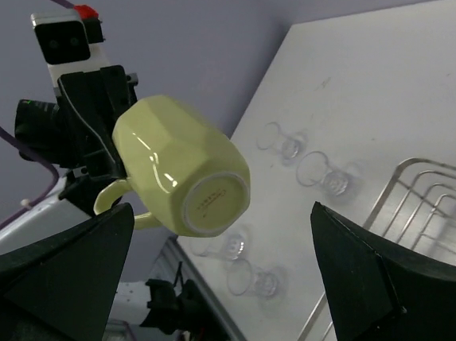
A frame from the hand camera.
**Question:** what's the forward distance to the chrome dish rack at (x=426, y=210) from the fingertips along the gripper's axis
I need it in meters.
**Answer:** That'd be 0.152 m.

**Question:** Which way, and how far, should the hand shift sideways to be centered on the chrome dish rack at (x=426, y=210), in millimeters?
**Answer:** Something like 272 mm to the right.

